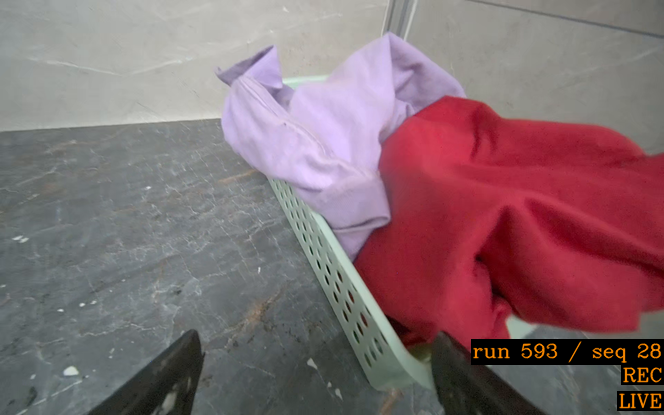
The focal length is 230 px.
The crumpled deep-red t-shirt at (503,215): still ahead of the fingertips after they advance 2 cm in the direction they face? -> no
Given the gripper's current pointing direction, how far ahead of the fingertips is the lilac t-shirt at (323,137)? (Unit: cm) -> 9.5 cm
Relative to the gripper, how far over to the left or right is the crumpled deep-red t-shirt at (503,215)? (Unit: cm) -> 6.5 cm right
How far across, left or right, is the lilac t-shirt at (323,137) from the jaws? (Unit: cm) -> 0.5 cm right
